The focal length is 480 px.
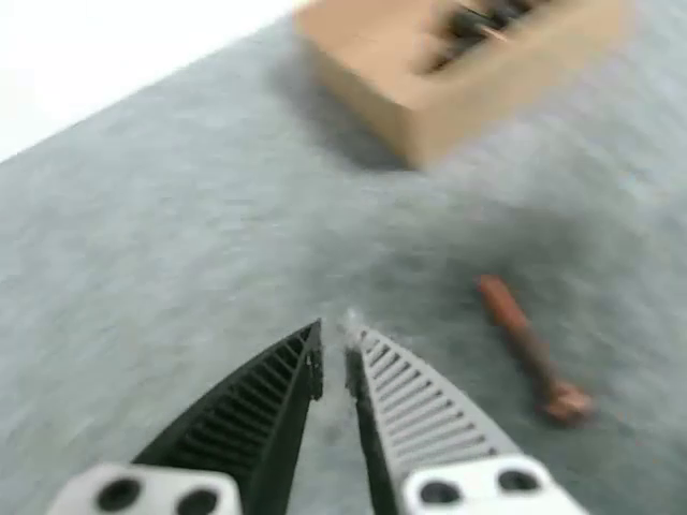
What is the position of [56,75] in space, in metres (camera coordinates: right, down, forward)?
(-0.245, -0.155, 0.413)

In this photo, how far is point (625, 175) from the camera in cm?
24.6

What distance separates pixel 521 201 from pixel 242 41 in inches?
12.10

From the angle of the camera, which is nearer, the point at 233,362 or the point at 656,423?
the point at 656,423

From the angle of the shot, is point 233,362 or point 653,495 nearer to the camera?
point 653,495

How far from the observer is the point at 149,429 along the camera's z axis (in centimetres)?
24.2

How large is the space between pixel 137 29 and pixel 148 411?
0.326 m

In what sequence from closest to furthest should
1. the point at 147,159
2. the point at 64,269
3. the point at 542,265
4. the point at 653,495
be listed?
the point at 653,495 < the point at 542,265 < the point at 64,269 < the point at 147,159

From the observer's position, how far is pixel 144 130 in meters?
0.398

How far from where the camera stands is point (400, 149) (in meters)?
0.292

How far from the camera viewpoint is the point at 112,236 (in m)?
0.333

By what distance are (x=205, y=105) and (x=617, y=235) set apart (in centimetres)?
31.4

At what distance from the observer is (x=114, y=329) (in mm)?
285

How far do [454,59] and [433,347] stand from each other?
215mm

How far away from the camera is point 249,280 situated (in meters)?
0.277

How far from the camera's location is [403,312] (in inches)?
9.37

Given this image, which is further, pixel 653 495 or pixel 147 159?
pixel 147 159

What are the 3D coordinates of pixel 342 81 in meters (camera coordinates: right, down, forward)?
(0.000, -0.119, 0.325)

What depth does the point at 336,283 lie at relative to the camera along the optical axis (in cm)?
25.8

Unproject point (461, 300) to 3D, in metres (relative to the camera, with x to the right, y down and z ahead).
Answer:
(0.057, 0.021, 0.233)

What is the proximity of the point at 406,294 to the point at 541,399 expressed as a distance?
0.078 meters

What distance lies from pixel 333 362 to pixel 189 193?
173 millimetres

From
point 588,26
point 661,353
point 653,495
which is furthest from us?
point 588,26
